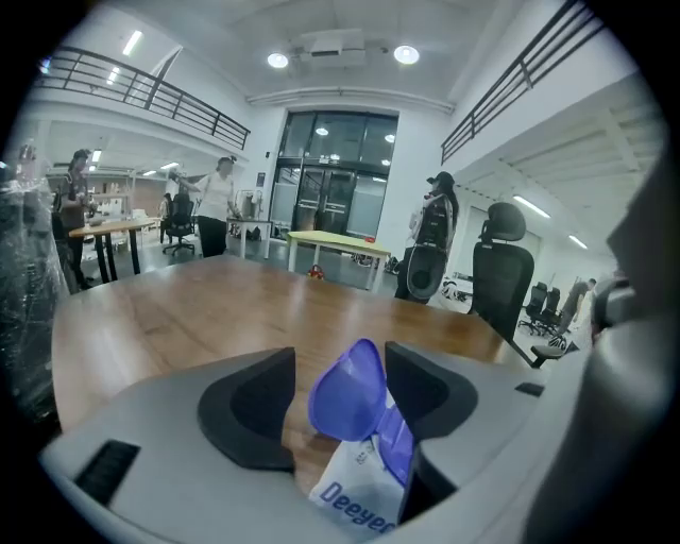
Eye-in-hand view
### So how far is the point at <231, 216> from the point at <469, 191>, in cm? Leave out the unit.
526

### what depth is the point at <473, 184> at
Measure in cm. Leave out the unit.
277

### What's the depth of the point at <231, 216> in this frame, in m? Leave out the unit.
2.05

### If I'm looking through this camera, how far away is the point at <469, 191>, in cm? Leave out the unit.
328

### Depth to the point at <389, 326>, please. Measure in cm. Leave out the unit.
33

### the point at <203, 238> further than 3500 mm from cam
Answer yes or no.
No.

